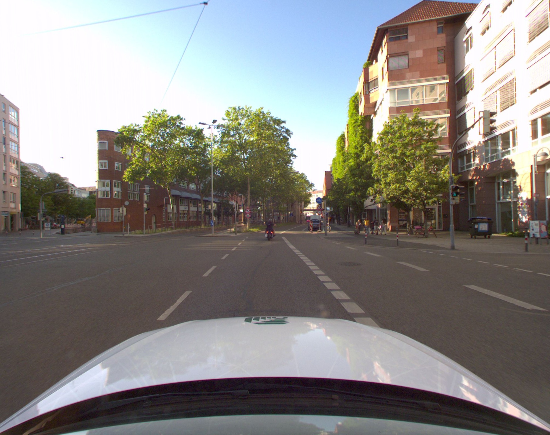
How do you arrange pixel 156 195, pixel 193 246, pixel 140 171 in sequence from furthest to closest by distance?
pixel 156 195
pixel 140 171
pixel 193 246

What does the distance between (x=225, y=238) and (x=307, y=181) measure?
61.3 m

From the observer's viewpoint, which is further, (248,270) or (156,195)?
(156,195)

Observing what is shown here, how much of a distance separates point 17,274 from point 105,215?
4333 cm

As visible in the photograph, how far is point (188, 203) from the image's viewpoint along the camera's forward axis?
234 feet

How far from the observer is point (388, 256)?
1017 cm

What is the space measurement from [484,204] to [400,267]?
71.5 ft

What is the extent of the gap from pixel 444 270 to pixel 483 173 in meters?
21.9

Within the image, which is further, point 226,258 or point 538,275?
point 226,258

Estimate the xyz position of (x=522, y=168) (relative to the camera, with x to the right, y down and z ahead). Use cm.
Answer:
(1732, -343, 1953)

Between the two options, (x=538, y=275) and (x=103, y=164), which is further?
(x=103, y=164)

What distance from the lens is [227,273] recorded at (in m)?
7.26

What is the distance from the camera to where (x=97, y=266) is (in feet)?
27.3

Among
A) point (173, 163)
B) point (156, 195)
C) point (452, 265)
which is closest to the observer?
point (452, 265)

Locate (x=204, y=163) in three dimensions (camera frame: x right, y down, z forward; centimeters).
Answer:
(-1172, -861, 4251)

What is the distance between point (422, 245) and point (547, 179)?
38.7 ft

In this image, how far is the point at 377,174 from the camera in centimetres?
2351

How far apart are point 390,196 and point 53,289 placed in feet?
71.9

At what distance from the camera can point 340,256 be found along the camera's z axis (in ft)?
33.5

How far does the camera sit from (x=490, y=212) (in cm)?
2362

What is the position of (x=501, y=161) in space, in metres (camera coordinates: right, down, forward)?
(17.64, -4.33, 21.60)

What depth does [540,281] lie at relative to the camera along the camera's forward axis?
6276 millimetres

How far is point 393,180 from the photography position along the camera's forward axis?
20257mm
